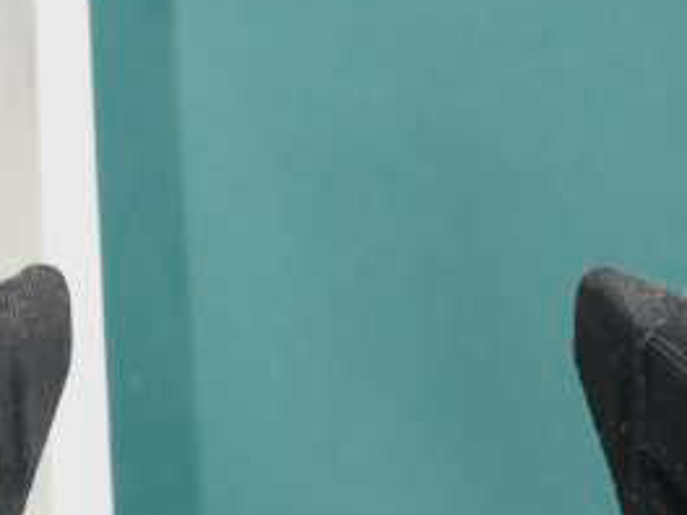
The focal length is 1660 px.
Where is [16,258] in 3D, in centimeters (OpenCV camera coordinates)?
(-6.8, 0.0, 34.4)

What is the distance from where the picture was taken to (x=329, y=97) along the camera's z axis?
0.359m

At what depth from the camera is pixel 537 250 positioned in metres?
0.342

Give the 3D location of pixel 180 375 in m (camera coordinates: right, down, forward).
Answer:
(-0.033, 0.024, 0.334)

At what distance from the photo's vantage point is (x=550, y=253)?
34.1 centimetres

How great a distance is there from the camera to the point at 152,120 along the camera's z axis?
0.358m

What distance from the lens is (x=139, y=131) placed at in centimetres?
35.7

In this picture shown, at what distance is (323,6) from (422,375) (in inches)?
3.53

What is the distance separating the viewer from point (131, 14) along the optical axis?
37.0 cm

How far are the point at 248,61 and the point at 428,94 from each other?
4.0 cm

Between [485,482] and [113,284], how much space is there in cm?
8.7

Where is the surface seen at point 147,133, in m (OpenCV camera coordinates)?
(-0.042, -0.027, 0.357)

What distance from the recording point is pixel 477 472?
32.3 centimetres

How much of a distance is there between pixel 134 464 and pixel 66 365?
0.162 meters

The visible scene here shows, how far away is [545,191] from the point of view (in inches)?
13.66

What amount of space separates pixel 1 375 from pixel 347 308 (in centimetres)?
20.0

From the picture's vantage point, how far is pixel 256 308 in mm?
339

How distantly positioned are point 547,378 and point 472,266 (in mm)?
28
